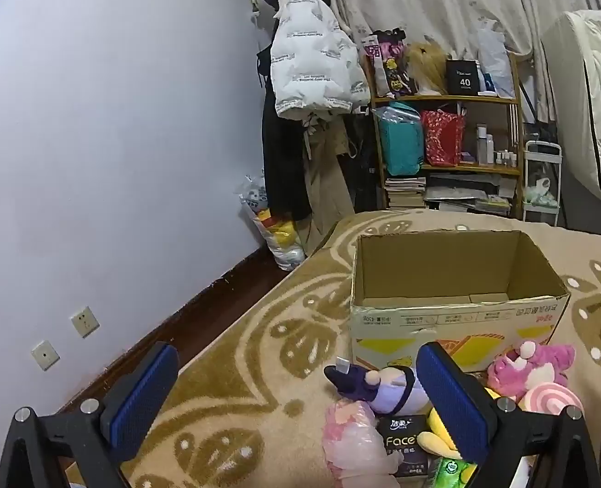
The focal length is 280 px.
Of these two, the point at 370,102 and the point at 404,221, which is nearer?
the point at 404,221

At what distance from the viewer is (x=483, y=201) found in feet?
3.643

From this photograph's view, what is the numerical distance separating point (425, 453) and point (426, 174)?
4.119 ft

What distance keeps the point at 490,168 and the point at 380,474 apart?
129.6cm

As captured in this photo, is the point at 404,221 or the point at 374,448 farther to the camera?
the point at 404,221

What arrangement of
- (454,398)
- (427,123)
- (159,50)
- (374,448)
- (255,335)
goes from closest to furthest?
(454,398) < (374,448) < (255,335) < (159,50) < (427,123)

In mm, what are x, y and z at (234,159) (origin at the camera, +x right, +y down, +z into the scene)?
(-307, -403, 1275)

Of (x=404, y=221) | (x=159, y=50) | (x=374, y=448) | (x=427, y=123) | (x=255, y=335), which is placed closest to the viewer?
(x=374, y=448)

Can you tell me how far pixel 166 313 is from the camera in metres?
1.056

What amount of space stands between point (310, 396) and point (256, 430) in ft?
0.230

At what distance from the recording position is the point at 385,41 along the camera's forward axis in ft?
3.088

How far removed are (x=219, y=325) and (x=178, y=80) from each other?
1066mm

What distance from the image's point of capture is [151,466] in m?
0.207

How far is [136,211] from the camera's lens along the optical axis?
0.911m

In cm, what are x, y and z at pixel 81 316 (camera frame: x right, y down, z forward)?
(-75.8, 23.5, 73.9)

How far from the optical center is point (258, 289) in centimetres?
137.2

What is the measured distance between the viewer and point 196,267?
1.172m

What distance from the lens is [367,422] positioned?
209mm

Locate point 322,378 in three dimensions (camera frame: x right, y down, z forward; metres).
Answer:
(0.026, 0.155, 0.302)

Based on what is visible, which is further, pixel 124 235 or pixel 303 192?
pixel 303 192

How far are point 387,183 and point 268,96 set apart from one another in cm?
66.4

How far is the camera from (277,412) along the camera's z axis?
0.264 metres

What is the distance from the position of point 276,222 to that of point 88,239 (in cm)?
80.6
